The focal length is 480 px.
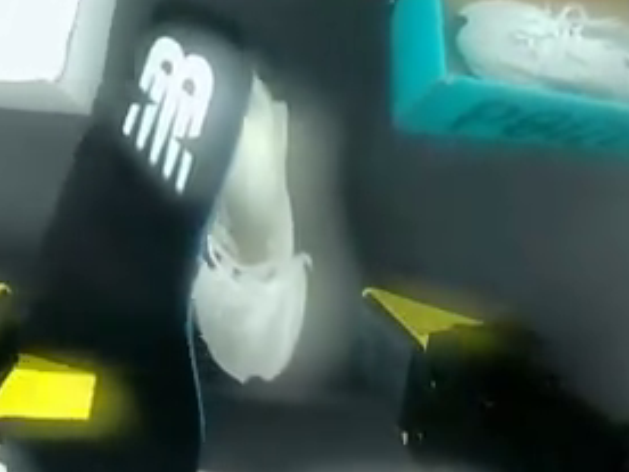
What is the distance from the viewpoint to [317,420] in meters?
0.49

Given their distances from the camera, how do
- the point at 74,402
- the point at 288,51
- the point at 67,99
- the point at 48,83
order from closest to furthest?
the point at 74,402, the point at 48,83, the point at 67,99, the point at 288,51

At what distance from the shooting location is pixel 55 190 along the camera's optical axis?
462 mm

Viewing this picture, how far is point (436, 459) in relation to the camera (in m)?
0.08

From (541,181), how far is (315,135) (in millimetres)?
270

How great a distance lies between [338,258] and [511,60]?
266 millimetres

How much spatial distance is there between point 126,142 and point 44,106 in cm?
36.1

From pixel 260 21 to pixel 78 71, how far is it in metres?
0.21

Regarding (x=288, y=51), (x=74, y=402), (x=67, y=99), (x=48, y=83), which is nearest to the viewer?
(x=74, y=402)

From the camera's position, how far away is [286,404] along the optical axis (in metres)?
0.49

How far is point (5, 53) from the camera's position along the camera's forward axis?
0.36 meters

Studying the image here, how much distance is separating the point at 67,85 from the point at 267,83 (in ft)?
0.68

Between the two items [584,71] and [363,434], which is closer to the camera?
[584,71]

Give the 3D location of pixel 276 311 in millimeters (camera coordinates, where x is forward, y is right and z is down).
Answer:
(405, -30, 64)

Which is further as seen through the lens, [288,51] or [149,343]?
[288,51]

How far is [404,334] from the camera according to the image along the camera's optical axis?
0.10 m

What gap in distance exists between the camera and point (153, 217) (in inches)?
6.57

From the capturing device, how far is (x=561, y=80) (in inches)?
17.20

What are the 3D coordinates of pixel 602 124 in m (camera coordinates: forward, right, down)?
(0.408, 0.292, -0.086)

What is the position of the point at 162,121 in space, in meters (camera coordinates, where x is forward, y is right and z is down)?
(0.169, -0.056, -0.042)

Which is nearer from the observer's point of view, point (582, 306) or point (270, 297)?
point (270, 297)

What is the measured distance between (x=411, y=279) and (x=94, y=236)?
38.5 cm

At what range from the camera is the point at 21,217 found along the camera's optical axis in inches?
18.02
